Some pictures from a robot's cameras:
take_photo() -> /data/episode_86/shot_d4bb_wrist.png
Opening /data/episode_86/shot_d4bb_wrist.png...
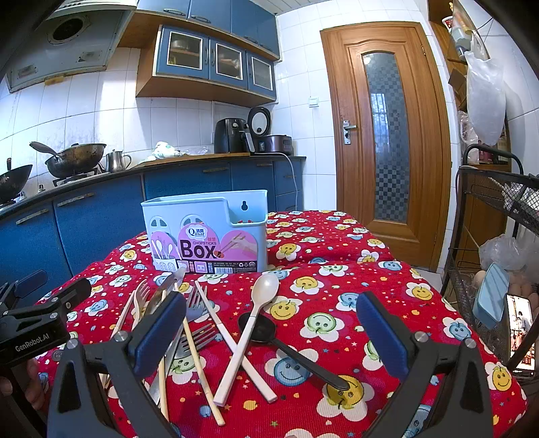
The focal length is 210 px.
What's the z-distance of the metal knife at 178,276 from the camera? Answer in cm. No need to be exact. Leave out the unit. 26
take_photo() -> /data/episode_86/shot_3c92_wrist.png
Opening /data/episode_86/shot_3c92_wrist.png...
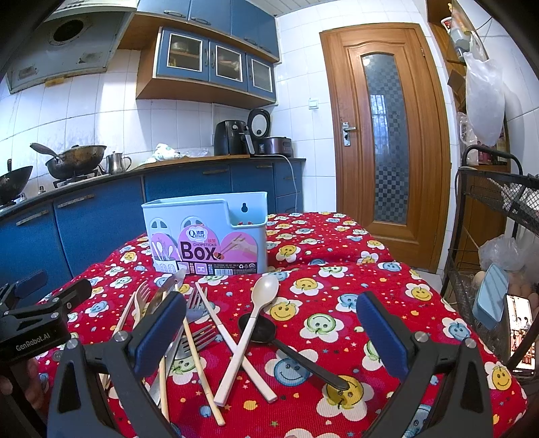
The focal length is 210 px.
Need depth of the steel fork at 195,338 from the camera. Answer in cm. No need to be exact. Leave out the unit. 16
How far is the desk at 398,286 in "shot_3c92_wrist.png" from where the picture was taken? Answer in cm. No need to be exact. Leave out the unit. 21
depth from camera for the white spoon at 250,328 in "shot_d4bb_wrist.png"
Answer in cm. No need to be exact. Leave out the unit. 16
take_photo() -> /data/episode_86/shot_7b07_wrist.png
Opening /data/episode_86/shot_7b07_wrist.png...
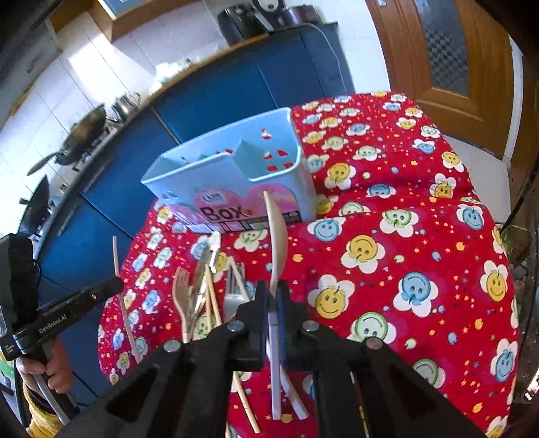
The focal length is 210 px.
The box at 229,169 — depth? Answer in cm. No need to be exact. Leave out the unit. 17
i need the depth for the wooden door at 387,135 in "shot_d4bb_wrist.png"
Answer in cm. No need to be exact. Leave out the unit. 113
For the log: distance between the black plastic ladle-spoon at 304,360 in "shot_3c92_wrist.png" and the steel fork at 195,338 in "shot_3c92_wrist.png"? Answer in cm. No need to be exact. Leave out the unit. 10
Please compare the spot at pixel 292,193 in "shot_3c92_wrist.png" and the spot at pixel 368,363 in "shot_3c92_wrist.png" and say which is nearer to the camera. spot at pixel 368,363 in "shot_3c92_wrist.png"
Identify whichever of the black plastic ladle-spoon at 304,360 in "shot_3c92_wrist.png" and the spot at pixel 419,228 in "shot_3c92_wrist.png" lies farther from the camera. spot at pixel 419,228 in "shot_3c92_wrist.png"
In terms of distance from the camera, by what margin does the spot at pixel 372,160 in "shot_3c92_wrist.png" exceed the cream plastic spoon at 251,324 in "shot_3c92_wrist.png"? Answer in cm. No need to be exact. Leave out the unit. 108
